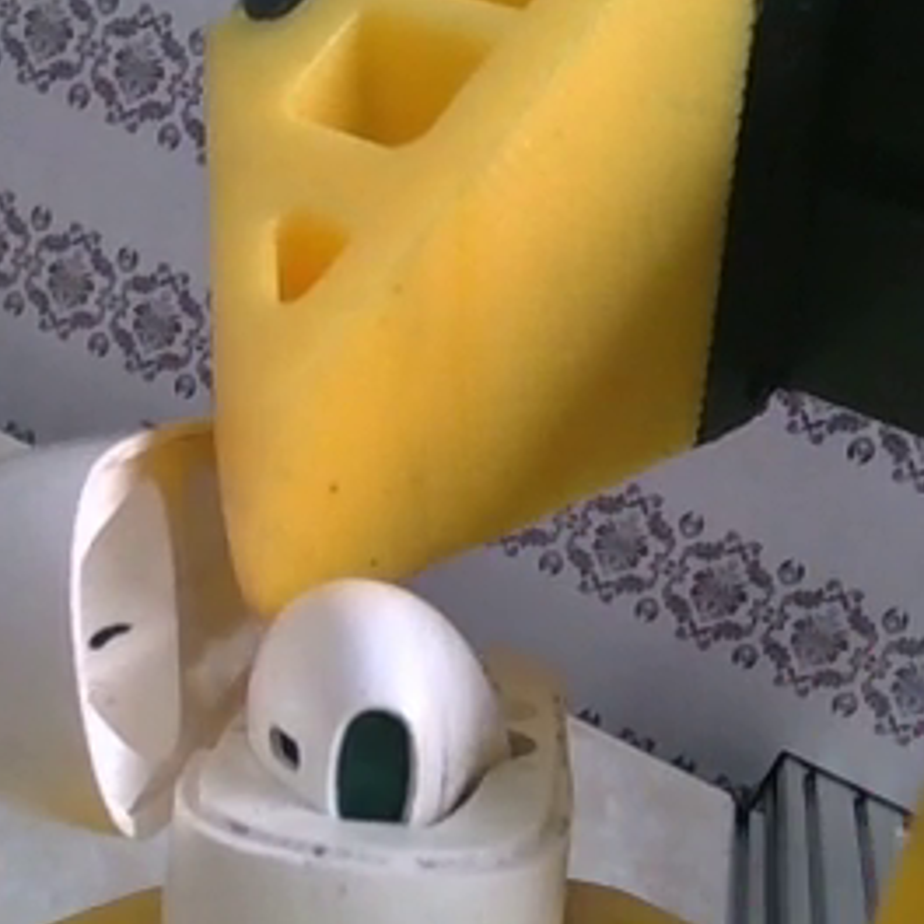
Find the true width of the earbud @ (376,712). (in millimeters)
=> 13
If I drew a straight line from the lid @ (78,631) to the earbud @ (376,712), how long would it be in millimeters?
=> 18
